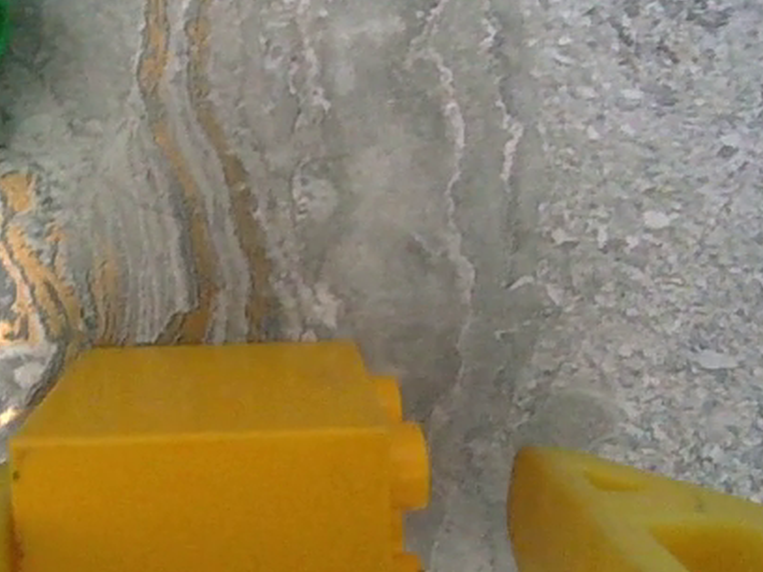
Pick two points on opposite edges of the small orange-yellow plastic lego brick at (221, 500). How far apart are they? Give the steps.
True size: about 4.3 cm
Edge pixels: (14, 500), (425, 500)
Apparent size = 425 - 14 = 411 px
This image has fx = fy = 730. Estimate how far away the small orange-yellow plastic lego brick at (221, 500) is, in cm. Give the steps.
Distance from the camera = focal length * true size / apparent size = 730 * 4.3 / 411 = 7.6 cm
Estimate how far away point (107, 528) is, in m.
0.072
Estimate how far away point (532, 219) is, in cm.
10.3
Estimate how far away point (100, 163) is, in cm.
10.1
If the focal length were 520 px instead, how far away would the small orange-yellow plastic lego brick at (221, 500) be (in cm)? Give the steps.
Distance from the camera = focal length * true size / apparent size = 520 * 4.3 / 411 = 5.4 cm
